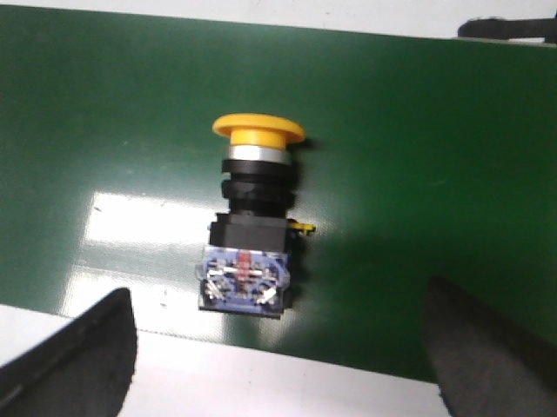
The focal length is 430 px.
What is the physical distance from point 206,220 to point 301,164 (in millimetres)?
51

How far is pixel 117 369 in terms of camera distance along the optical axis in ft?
0.330

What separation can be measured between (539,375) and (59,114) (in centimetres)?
21.8

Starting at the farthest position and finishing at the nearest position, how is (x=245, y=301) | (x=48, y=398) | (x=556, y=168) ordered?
(x=556, y=168) → (x=245, y=301) → (x=48, y=398)

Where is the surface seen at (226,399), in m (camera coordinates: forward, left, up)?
(0.255, 0.029, -0.119)

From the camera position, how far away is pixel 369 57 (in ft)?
0.654

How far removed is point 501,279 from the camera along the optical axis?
0.593 ft

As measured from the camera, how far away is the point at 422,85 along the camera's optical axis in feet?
0.640

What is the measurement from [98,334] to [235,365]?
179mm

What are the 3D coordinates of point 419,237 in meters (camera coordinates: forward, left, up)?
(0.187, -0.063, -0.017)

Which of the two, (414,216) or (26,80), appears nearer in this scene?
(414,216)

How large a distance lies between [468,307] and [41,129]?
0.205 m

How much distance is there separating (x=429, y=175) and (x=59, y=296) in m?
0.177

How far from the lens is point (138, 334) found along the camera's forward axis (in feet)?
0.869

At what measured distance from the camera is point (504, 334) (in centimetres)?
8.4

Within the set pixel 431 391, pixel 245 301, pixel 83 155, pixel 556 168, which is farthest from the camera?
pixel 431 391

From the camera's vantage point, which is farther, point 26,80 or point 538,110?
point 26,80

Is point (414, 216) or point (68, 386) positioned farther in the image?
point (414, 216)

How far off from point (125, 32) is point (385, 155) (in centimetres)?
14.0

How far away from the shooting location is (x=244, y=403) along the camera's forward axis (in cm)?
25.3

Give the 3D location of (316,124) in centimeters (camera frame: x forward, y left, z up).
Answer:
(19.8, -1.9, 3.4)

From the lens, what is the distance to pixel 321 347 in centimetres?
18.5

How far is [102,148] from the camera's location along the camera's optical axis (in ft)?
0.681
